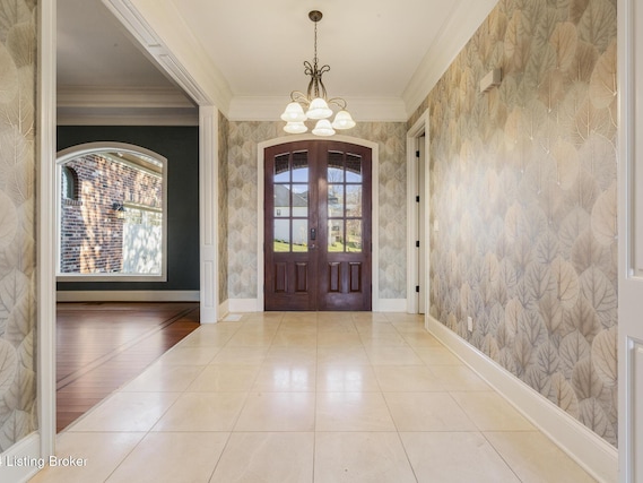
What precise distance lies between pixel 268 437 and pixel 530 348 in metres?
1.55

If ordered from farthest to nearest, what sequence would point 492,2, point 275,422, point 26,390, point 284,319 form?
point 284,319 → point 492,2 → point 275,422 → point 26,390

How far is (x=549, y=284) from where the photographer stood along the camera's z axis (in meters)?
2.01

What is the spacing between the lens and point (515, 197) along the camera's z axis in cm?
236

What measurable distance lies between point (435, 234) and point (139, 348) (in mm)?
3129

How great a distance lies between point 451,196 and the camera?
3539 mm

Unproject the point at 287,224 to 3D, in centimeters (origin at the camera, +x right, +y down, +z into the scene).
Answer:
(-47, -23, 527)

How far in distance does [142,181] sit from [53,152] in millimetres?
6808

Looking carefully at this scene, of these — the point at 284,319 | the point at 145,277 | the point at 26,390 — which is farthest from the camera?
the point at 145,277

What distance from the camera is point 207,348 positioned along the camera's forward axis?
355 cm

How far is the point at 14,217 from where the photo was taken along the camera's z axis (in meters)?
1.61

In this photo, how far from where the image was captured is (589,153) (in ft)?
5.59

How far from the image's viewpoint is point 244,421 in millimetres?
2149

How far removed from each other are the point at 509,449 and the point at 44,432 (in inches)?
86.8

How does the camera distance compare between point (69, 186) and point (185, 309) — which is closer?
point (185, 309)

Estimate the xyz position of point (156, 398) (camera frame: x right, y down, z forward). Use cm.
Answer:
(-107, 102, 246)

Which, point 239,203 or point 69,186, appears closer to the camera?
point 239,203

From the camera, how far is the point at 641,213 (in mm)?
1076

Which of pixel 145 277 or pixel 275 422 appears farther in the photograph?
pixel 145 277

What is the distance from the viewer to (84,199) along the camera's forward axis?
6.81 meters

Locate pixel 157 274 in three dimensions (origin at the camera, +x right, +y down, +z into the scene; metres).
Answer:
(-2.60, 0.52, 6.03)

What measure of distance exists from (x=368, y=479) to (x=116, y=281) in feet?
18.1

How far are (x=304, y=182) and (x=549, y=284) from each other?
12.2ft
